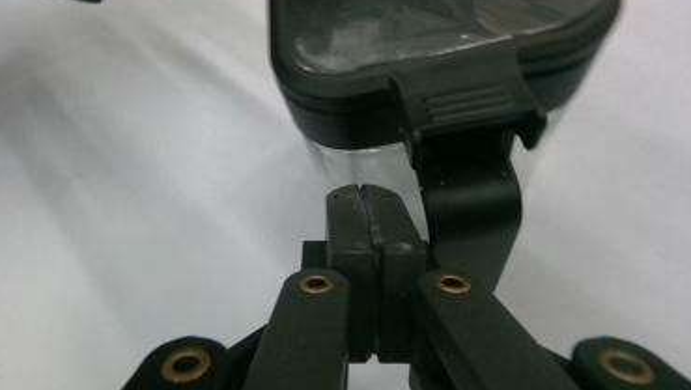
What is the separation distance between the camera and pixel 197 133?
195 millimetres

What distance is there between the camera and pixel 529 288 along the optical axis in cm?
13.5

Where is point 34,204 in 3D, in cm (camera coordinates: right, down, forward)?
(-15.3, 0.5, 19.1)

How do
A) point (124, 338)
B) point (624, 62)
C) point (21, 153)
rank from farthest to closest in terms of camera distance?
point (21, 153) → point (624, 62) → point (124, 338)

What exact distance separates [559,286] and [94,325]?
17.1 centimetres

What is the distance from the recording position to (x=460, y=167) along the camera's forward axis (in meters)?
0.083

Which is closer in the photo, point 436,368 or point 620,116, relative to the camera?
point 436,368

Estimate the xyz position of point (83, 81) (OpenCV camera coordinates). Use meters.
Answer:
(-0.154, -0.067, 0.231)

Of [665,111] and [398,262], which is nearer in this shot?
[398,262]

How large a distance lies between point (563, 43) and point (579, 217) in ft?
0.258

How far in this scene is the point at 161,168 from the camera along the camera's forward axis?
0.188m

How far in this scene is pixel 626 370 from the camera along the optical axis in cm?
5.4

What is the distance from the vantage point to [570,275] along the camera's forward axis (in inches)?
5.32

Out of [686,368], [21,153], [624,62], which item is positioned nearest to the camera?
[686,368]

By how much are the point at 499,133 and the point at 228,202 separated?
0.399 ft

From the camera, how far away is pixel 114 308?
156mm

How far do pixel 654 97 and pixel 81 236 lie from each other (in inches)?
9.67

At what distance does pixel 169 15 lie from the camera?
0.248m

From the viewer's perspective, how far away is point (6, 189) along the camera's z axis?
0.199 metres

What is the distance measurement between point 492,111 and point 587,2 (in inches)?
1.43

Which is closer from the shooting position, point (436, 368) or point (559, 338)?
point (436, 368)

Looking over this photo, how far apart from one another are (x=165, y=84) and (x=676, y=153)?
0.231 meters

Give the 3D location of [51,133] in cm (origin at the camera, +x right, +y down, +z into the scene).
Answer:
(-16.1, -3.4, 21.4)
